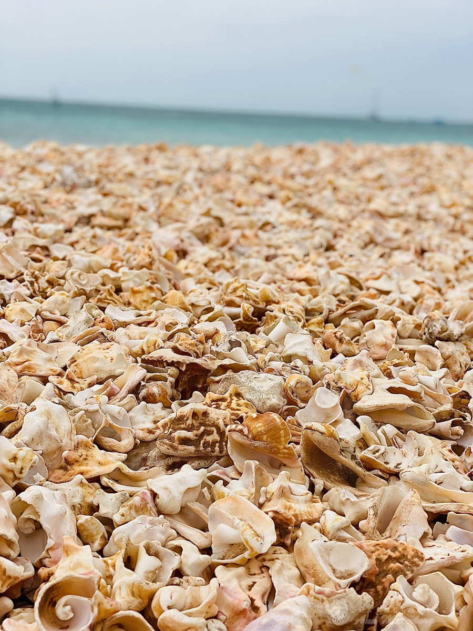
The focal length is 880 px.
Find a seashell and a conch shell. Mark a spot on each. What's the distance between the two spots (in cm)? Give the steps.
Seashell: pixel (43, 524), depth ≈ 51.7 cm
Conch shell: pixel (239, 530), depth ≈ 52.1 cm
Gap across the image ≈ 11.5 cm
Depth gap = 52.1 - 51.7 = 0.4 cm
Total distance = √(gap across the image² + depth gap²) = √(11.5² + 0.4²) = 11.5 cm
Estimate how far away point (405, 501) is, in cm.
55.9
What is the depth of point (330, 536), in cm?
53.2
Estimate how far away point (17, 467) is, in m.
0.54
